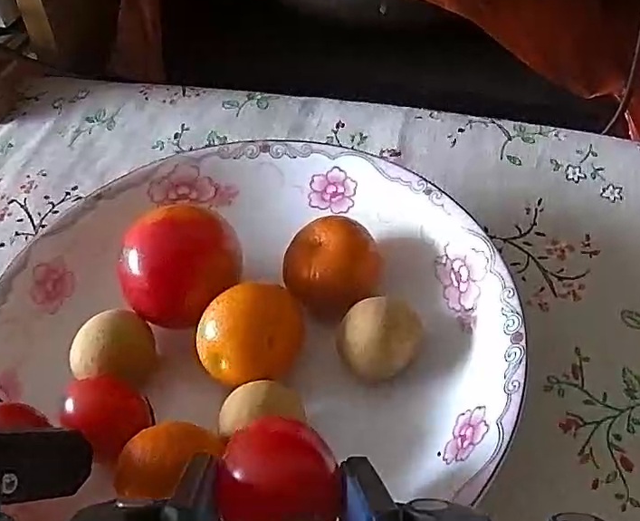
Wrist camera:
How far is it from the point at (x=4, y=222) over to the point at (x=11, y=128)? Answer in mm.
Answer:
86
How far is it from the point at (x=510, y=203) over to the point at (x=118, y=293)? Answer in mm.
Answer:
161
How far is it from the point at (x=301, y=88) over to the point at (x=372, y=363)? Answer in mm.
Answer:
222
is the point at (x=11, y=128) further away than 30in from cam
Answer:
no
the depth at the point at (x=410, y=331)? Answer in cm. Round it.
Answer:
21
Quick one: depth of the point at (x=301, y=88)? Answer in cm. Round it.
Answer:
38
